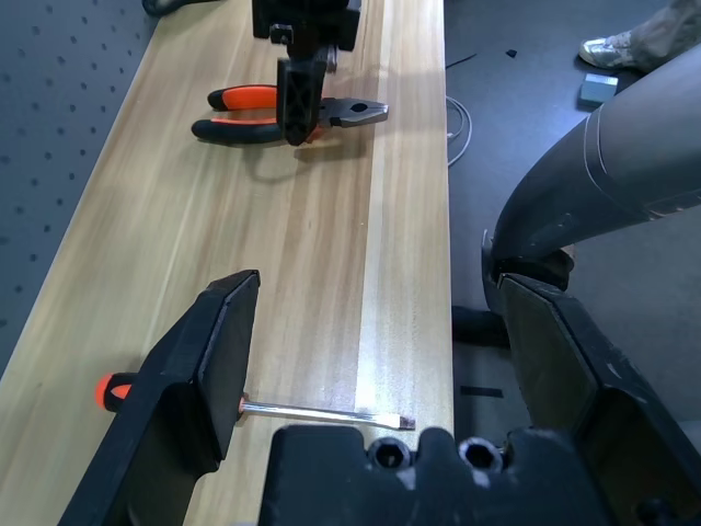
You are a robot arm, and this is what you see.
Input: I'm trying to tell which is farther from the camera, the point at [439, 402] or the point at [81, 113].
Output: Probably the point at [81, 113].
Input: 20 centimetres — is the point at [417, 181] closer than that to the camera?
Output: No.
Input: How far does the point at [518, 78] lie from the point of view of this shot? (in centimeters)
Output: 110.8 centimetres from the camera.
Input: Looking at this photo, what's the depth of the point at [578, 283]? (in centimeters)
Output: Depth: 83.6 centimetres.
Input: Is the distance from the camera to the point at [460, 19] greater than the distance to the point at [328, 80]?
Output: Yes.
